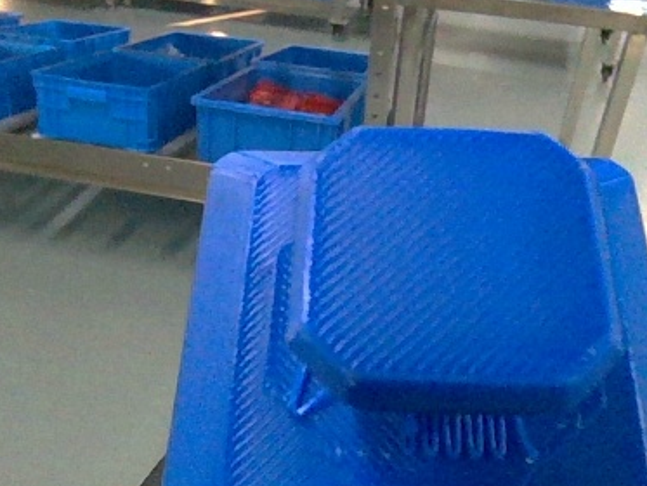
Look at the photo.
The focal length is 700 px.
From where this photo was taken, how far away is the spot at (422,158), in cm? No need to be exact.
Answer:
7 centimeters
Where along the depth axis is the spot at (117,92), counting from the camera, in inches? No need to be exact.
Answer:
68 inches
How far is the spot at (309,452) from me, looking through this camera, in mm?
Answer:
63 millimeters
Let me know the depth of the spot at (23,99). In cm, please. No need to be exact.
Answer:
194 centimeters
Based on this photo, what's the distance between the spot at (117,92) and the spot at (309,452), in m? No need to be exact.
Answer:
1.78 meters
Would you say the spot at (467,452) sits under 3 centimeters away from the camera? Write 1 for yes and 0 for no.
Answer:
0
